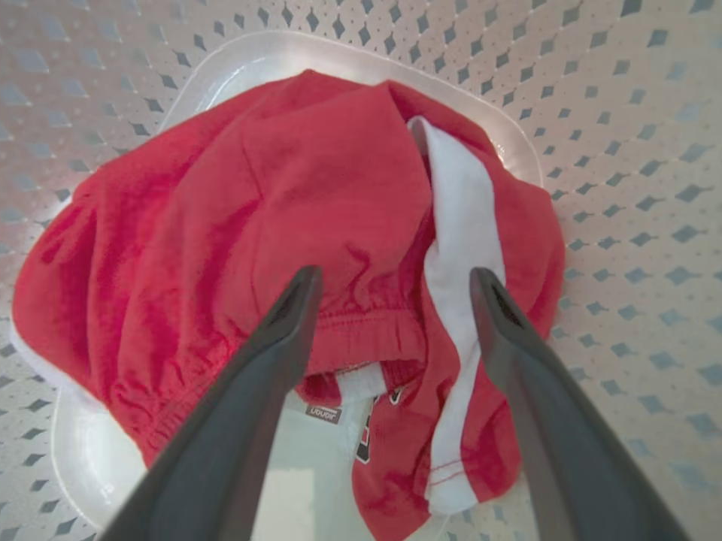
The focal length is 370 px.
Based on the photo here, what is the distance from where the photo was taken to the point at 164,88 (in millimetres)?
150

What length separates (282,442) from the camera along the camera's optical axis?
19.1cm

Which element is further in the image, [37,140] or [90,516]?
[90,516]

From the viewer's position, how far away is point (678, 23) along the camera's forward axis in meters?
0.10

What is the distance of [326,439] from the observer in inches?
7.54

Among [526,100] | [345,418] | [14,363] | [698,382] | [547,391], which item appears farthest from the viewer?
[345,418]

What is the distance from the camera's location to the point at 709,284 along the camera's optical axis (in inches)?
4.00

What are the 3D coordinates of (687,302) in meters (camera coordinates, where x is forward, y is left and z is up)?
(0.108, -0.104, -0.010)

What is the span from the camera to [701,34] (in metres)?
0.10

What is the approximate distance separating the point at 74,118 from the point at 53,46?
0.02 meters

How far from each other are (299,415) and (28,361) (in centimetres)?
11.2

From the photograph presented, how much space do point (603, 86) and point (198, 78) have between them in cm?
16.8

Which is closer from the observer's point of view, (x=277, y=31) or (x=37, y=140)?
(x=37, y=140)

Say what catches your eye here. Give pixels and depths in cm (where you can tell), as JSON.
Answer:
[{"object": "red garment", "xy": [280, 188]}, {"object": "basket", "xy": [656, 188], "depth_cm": 12.4}]

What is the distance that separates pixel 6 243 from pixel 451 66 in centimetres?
18.1

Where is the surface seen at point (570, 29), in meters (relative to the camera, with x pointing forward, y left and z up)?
(0.121, -0.074, 0.086)

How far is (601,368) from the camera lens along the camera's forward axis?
13.6 cm

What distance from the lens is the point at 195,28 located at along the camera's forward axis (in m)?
0.15
